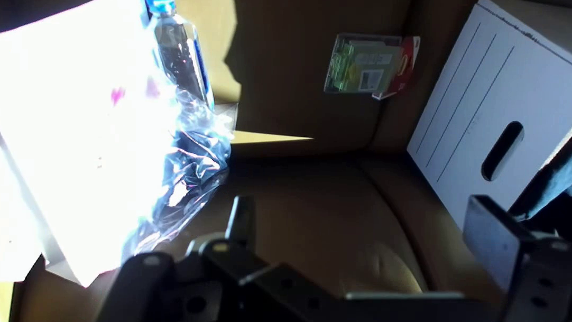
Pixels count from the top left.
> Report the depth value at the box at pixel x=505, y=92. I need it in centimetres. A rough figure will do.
55 centimetres
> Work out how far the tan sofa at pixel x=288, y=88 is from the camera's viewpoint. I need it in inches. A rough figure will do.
24 inches
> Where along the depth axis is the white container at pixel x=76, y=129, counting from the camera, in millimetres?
370 millimetres
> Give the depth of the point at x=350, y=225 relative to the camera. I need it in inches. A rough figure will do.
26 inches
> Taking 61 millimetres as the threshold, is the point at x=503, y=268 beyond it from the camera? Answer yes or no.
Yes
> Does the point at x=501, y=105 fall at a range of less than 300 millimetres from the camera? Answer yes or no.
No
